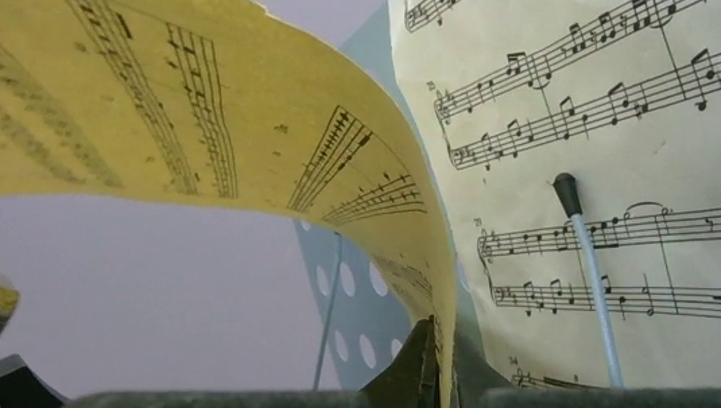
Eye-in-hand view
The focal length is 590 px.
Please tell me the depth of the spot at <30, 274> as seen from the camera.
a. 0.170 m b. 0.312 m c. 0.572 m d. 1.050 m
c.
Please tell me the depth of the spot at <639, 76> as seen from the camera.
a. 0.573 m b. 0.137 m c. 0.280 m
b.
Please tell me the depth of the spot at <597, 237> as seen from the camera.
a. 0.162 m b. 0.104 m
a.
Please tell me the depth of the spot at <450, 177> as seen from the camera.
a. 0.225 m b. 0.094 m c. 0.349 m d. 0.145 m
a.
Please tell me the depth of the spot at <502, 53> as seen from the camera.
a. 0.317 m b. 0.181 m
b.
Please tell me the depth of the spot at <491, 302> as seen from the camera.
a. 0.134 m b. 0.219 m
b.
